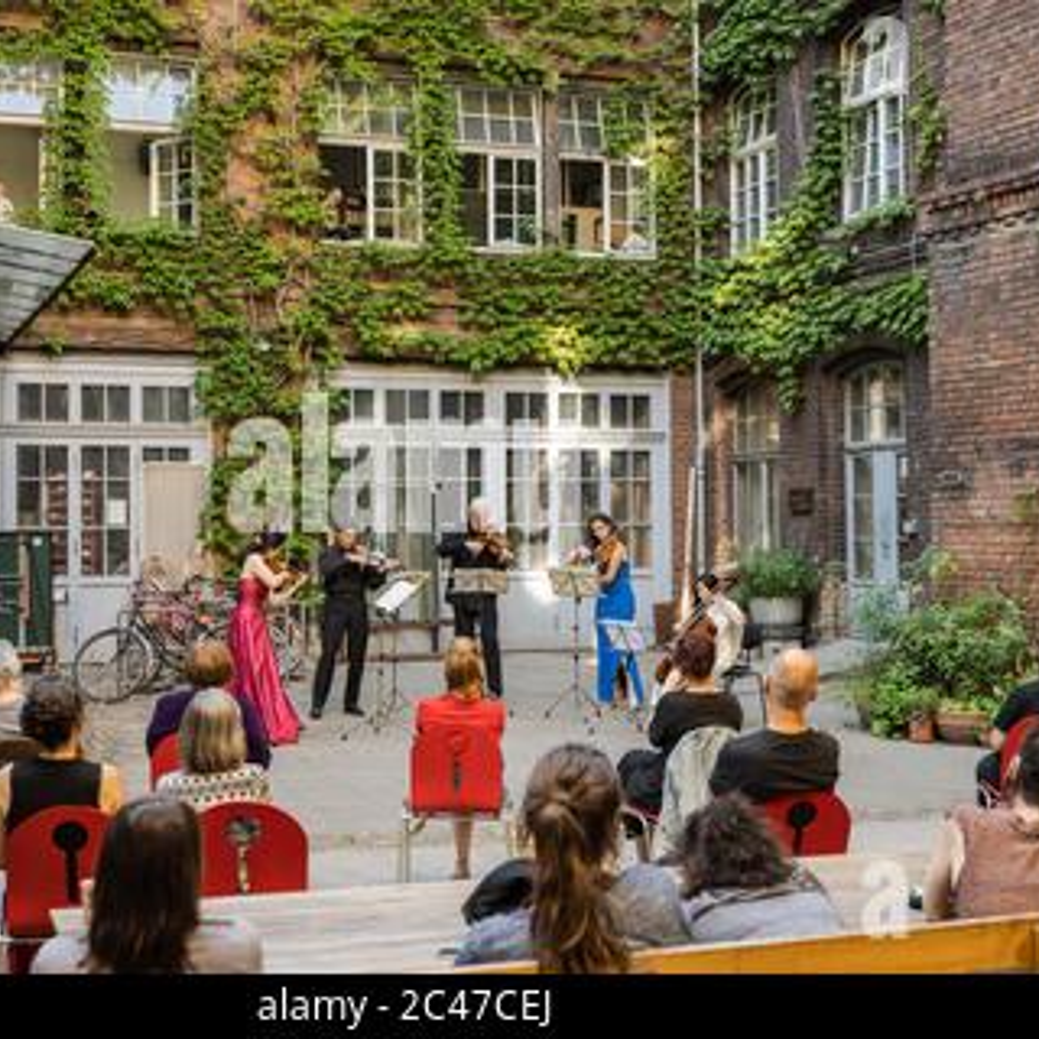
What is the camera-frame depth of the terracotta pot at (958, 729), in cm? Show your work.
Edges: (935, 726), (988, 728)
True size parallel to the image plane ≈ 38.8 cm
Size in the image = √((988 - 935)² + (728 - 726)²) = 53 px
Focal length ≈ 1730 px
Distance from the camera = focal length × true size / size in the image = 1730 × 38.8 / 53 = 1266.5 cm
